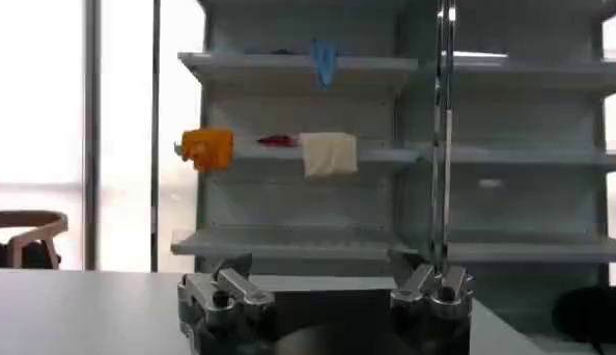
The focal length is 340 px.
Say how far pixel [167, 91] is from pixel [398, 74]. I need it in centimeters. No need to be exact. 121 centimeters
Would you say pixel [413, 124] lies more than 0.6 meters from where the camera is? yes
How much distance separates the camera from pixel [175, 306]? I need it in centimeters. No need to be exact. 54 centimeters
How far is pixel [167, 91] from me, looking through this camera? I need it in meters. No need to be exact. 1.84 meters
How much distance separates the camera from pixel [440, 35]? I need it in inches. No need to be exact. 44 inches
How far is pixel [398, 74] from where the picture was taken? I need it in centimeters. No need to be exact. 132 centimeters
